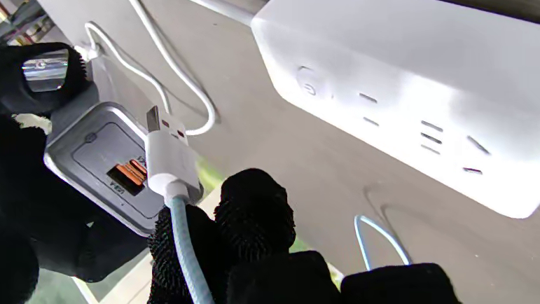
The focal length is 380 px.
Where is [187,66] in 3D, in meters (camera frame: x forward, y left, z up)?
(0.362, 0.079, 0.080)

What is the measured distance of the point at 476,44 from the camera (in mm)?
106

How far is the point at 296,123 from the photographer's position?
27.7 centimetres

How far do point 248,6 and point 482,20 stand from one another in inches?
4.93

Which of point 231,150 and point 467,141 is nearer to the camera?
point 467,141

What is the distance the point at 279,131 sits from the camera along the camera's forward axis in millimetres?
316

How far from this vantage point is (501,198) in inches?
4.63

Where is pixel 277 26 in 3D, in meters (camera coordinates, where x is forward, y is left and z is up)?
(0.143, -0.002, 0.045)

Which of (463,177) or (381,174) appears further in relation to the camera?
(381,174)

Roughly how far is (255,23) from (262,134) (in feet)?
0.680

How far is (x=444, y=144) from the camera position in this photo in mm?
118

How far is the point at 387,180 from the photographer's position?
23.6cm

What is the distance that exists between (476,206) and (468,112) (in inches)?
3.97

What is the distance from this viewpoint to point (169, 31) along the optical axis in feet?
1.074

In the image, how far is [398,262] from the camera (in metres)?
0.318

